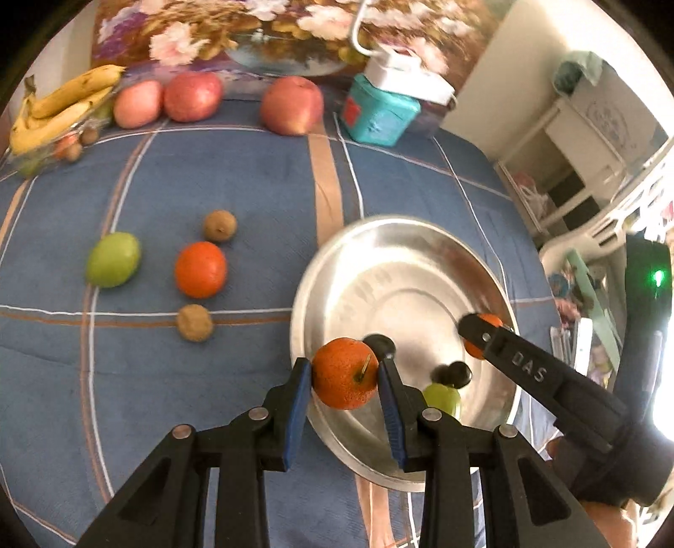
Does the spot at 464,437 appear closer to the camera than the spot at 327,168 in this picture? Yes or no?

Yes

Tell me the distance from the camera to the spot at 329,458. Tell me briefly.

It's 0.154 m away.

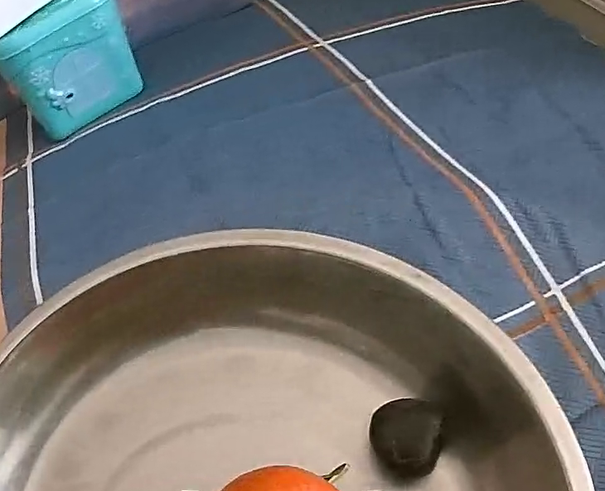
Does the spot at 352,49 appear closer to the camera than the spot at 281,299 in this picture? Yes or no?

No

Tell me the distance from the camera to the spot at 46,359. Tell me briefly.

It's 0.171 m away.

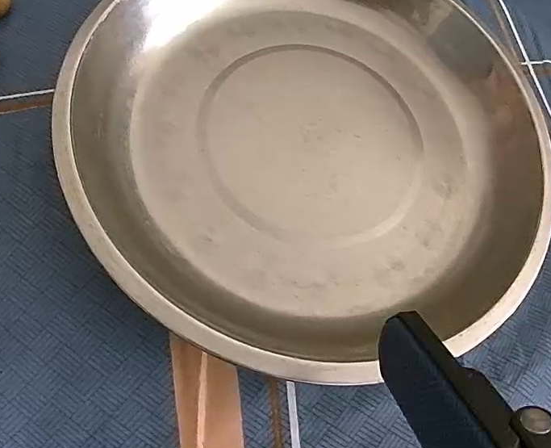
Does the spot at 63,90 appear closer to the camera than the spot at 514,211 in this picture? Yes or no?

Yes

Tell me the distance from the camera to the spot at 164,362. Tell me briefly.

It's 0.179 m away.

